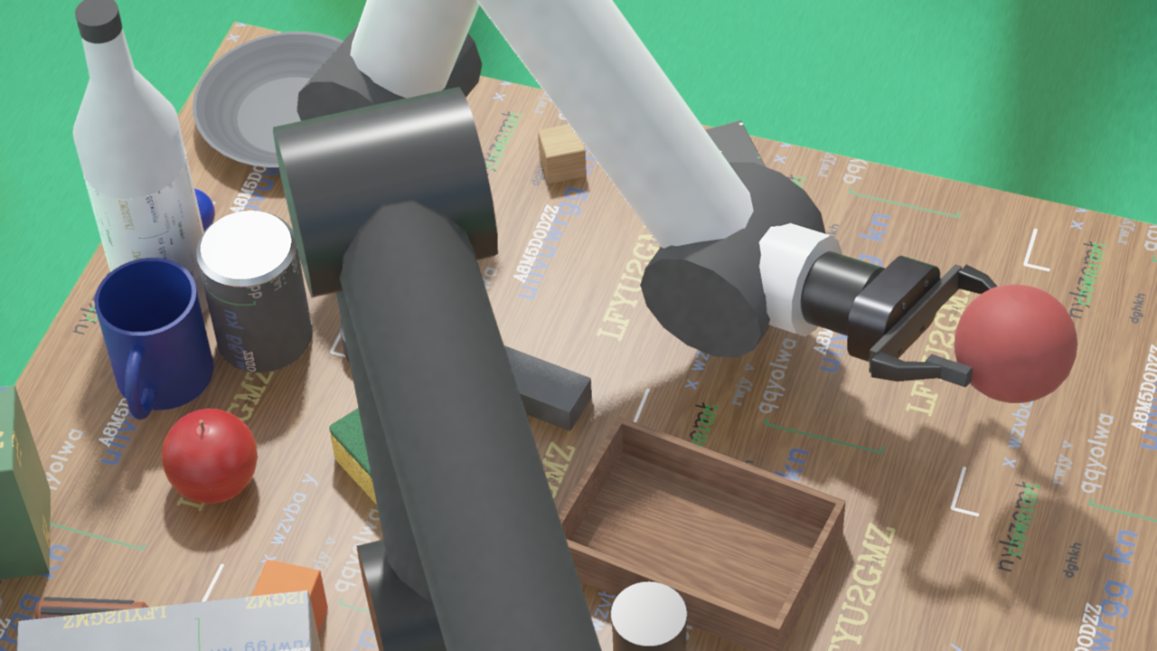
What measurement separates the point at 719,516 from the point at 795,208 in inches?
9.08

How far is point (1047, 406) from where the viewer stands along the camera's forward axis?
1.85m

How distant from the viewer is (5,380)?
8.771ft

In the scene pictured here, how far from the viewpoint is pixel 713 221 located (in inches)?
69.79

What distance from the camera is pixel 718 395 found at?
186.6cm

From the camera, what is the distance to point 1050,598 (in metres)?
1.74

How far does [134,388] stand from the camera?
180.4cm

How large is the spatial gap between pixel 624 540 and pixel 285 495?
25.2 centimetres

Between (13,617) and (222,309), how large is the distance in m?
0.27

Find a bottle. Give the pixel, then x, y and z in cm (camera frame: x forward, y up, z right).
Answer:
(133, 154), at (177.9, 12.3, -31.8)

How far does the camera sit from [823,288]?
1765 millimetres

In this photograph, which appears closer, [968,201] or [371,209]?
[371,209]

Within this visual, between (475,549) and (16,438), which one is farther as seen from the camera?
(16,438)

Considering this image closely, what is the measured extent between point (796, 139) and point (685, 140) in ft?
3.69

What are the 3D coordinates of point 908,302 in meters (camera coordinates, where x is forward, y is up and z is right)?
(1.747, 0.016, 0.232)

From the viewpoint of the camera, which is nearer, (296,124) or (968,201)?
(296,124)

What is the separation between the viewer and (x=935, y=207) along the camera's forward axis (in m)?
1.98

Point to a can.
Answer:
(255, 291)

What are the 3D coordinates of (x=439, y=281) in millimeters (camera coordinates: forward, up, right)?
(1292, 23, -72)
